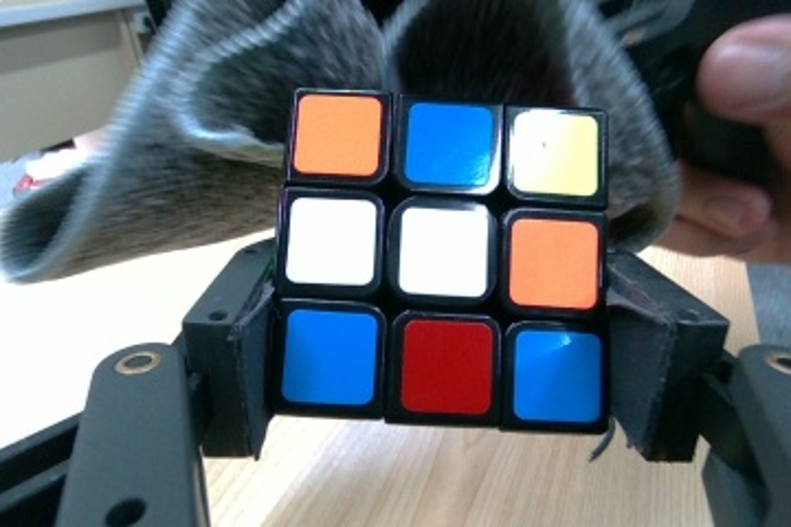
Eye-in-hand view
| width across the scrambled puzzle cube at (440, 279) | 5.8 centimeters |
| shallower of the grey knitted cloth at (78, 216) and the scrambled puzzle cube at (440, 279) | The scrambled puzzle cube |
